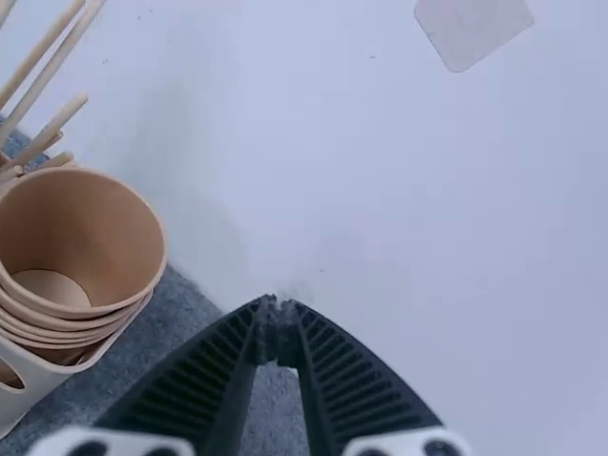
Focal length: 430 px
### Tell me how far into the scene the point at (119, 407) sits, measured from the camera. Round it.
Approx. 8 cm.

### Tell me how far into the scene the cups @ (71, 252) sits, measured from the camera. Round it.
Approx. 25 cm.

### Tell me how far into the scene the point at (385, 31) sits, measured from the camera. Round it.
Approx. 31 cm.

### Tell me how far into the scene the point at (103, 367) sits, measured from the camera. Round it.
Approx. 37 cm.

